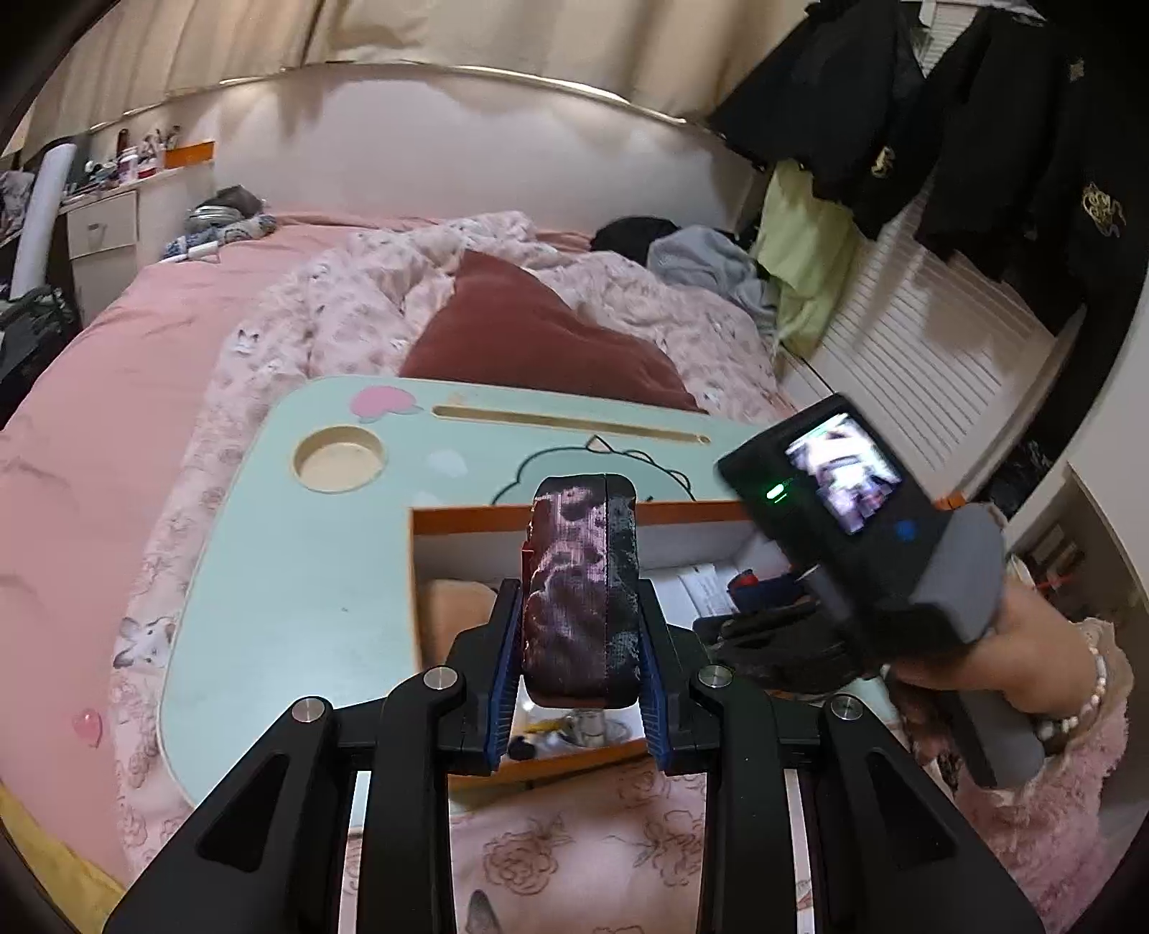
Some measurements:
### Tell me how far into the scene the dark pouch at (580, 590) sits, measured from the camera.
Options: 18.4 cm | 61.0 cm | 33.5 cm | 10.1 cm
10.1 cm

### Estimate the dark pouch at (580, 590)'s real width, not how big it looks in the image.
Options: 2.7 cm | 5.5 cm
2.7 cm

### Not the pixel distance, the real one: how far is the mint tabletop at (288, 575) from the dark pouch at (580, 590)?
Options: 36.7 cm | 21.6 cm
21.6 cm

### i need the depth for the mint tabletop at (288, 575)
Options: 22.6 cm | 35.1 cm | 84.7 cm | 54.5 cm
22.6 cm

